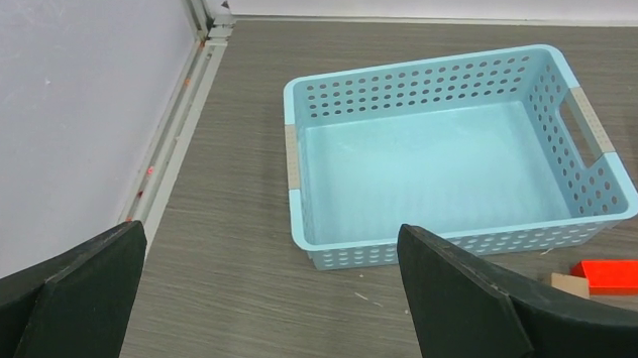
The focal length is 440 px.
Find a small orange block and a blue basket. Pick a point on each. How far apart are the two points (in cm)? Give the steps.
Small orange block: at (618, 278), depth ≈ 38.7 cm
Blue basket: at (430, 145), depth ≈ 51.5 cm
Offset across the image ≈ 18.0 cm
Depth offset = 51.5 - 38.7 = 12.8 cm
Straight-line distance = √(offset across the image² + depth offset²) = √(18.0² + 12.8²) = 22.1 cm
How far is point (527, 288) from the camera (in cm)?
8.8
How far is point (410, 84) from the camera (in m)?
0.50
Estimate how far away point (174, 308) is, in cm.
46.5
